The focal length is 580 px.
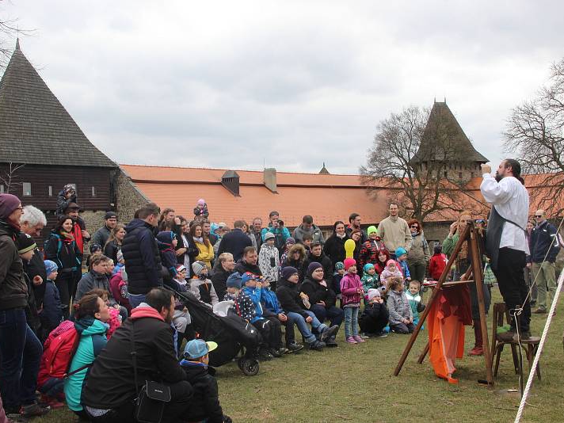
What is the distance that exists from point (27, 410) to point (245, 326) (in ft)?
8.44

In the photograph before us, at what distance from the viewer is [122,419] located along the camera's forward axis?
458 centimetres

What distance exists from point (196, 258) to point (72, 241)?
227 cm

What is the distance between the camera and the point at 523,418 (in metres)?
4.96

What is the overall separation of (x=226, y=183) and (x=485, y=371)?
43.4 metres

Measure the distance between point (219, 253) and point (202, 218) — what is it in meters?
1.35

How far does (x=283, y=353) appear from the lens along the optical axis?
8.11m

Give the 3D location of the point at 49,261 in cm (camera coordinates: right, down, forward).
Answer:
(-287, 61, 714)

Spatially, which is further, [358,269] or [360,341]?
[358,269]

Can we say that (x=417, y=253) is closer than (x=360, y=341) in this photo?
No

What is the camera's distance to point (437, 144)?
173 feet

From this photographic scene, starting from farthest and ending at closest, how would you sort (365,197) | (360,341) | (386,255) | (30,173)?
(365,197) → (30,173) → (386,255) → (360,341)

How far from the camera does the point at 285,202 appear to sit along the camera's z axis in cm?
5112

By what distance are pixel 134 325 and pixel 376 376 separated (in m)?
3.20

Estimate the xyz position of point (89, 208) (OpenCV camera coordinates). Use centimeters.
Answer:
(-1329, -19, 3990)

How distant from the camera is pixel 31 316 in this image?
5.62 metres

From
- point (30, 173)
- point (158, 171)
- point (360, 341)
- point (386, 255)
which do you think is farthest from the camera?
point (158, 171)

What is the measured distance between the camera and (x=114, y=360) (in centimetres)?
460

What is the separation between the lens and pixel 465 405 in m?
5.43

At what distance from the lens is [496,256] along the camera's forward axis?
19.4 feet

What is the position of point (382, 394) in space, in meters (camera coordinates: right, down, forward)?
(1.02, 1.87, 5.91)

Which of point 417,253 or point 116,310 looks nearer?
point 116,310

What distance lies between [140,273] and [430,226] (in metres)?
51.8
